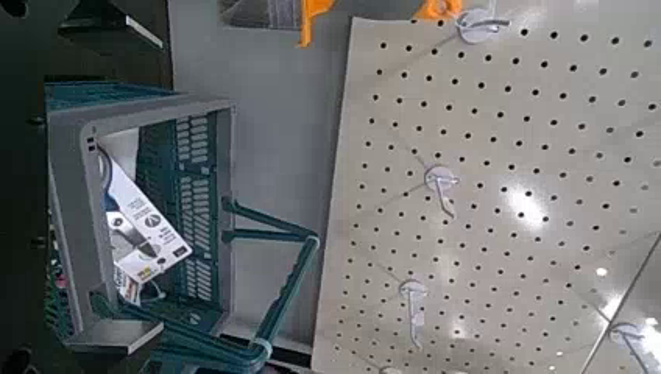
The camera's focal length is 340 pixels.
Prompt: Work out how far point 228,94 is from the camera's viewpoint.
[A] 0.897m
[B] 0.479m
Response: B

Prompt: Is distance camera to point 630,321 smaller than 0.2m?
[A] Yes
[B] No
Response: B

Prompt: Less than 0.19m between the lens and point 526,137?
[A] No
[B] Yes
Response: A

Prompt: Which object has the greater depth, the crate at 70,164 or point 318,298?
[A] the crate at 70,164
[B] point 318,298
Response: B

